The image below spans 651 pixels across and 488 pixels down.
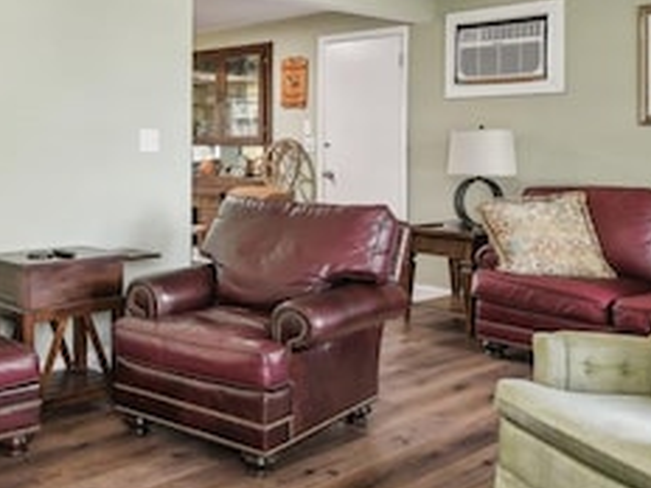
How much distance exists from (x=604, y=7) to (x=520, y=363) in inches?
92.1

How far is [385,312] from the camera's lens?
3.63 metres

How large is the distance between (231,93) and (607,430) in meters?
6.02

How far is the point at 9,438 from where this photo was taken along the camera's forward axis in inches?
124

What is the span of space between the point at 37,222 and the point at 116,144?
61 cm

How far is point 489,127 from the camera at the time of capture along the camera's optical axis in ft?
20.2

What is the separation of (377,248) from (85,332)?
1444 mm

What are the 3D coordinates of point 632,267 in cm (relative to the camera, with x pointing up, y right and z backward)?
(-10, 167, -504)

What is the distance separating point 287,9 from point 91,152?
2390 millimetres

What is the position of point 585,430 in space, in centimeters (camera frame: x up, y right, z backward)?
(-49, 68, -249)

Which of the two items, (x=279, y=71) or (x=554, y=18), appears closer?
(x=554, y=18)

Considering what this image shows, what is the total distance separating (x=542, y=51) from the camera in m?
5.79

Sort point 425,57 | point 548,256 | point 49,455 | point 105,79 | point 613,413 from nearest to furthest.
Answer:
point 613,413 < point 49,455 < point 105,79 < point 548,256 < point 425,57

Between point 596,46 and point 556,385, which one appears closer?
point 556,385

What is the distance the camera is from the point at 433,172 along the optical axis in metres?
6.45

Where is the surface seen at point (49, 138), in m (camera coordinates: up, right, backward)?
(0.52, -1.36, -3.93)

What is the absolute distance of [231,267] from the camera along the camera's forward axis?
3.82 m

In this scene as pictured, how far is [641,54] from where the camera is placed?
17.6ft

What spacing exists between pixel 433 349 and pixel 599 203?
4.26 feet

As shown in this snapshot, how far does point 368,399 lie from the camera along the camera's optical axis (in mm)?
3729

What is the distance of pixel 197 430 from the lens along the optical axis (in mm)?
3299

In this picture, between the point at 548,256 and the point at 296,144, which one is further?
the point at 296,144

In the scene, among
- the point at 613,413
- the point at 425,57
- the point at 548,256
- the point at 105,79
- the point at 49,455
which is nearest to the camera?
the point at 613,413
